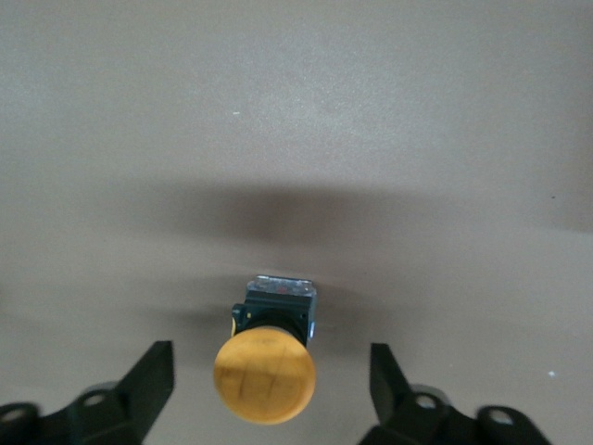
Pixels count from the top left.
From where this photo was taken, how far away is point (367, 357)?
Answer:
213 millimeters.
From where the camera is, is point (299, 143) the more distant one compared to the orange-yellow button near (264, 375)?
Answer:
Yes.
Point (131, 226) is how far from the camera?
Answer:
203 millimeters.
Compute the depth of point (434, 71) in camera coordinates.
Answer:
184 millimeters.
